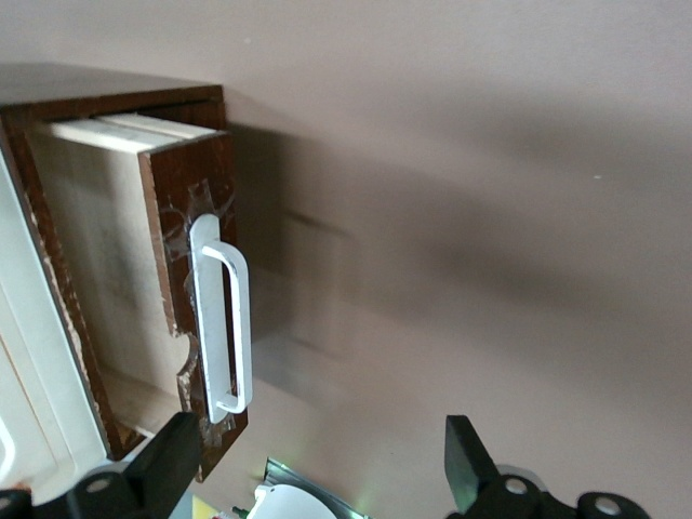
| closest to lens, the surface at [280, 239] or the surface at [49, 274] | The surface at [49, 274] |
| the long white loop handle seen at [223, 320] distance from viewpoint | 368mm |
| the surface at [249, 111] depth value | 424mm |
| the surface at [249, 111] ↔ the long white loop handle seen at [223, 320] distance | 212mm |
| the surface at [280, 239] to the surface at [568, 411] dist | 355mm |
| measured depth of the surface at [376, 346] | 494mm |
